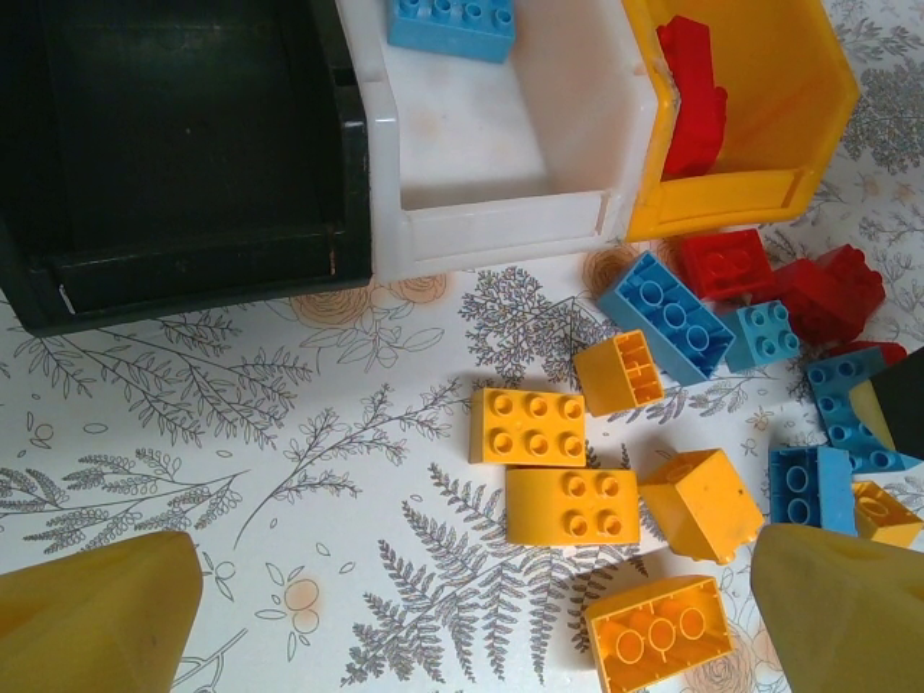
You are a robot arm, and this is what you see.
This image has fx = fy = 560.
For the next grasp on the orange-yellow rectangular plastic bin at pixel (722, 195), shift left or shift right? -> right
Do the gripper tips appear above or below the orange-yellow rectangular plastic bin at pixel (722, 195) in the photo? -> below
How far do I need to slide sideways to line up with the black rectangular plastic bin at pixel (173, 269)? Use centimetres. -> 10.5 left
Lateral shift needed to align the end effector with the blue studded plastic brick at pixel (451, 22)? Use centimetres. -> 1.1 left
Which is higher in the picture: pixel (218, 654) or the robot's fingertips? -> the robot's fingertips
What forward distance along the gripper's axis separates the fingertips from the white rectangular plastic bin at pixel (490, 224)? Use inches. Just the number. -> 6.5
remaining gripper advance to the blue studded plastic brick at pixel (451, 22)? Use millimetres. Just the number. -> 255
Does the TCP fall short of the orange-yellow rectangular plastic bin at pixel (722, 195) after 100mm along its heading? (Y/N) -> Y
